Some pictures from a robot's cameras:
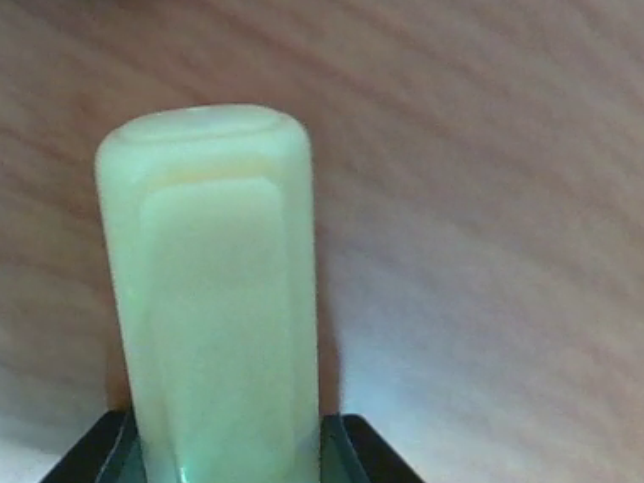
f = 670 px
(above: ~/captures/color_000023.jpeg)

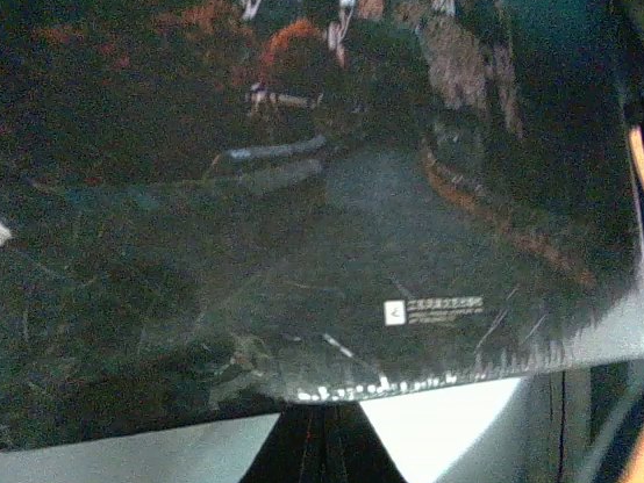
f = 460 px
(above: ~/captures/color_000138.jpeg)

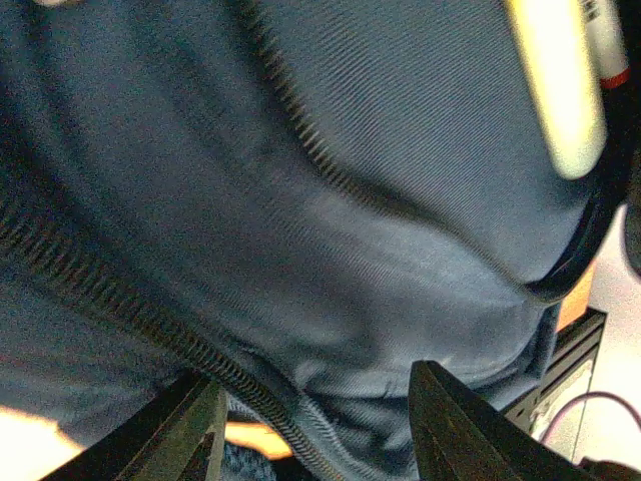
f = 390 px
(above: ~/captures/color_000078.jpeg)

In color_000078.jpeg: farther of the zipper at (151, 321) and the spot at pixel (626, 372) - the spot at pixel (626, 372)
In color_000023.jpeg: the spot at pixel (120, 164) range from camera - 7.0 cm
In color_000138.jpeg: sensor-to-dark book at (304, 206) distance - 9.4 cm
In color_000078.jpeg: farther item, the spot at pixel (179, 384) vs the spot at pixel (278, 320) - the spot at pixel (278, 320)
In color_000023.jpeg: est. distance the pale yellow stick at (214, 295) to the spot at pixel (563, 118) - 5.1 cm
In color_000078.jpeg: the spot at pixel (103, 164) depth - 7.2 cm
